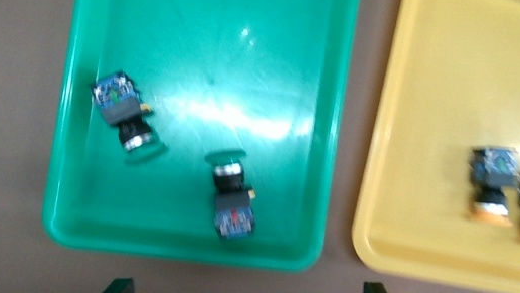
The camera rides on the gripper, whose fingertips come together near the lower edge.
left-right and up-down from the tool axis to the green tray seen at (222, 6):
4.1 centimeters to the left, 17.3 centimeters up
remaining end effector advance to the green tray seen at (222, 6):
23.7 centimeters
